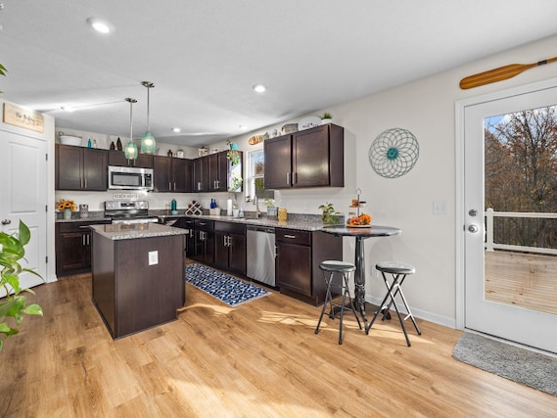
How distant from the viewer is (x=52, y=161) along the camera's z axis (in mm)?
4160

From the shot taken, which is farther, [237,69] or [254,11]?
[237,69]

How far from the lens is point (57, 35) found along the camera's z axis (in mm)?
2158

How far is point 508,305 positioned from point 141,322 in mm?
3254

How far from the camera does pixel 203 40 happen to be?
88.2 inches

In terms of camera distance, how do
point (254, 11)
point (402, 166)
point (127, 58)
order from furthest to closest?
point (402, 166)
point (127, 58)
point (254, 11)

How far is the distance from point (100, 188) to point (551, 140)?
19.5 feet

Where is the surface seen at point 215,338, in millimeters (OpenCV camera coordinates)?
(-550, 1136, 2456)

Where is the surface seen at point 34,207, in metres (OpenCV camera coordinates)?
(-3.41, -0.03, 3.91)

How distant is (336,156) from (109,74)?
2610 millimetres

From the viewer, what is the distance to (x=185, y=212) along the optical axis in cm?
629

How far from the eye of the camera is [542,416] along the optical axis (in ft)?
5.21

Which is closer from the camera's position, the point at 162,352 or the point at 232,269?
the point at 162,352

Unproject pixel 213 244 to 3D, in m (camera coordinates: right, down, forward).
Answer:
(-1.10, 0.60, 4.74)

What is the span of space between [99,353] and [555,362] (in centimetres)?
348

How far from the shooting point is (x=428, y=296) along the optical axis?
2848mm

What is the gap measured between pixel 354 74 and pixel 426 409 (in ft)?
9.15

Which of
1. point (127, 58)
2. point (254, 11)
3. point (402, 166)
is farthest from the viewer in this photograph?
point (402, 166)

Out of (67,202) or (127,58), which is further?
(67,202)

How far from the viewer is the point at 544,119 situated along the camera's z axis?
2.24m

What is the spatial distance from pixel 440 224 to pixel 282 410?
2.19 meters

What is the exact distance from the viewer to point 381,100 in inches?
126

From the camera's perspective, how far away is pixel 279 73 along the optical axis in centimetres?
280
